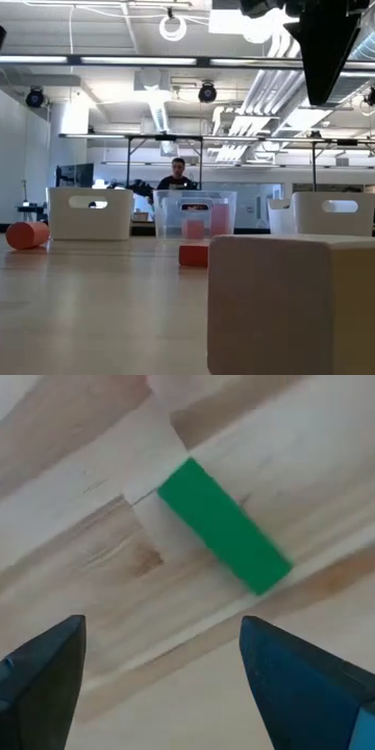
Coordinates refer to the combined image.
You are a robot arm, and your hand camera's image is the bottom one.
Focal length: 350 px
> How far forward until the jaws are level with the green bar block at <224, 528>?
Approximately 0.072 m.
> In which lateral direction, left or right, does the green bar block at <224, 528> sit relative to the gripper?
Right.
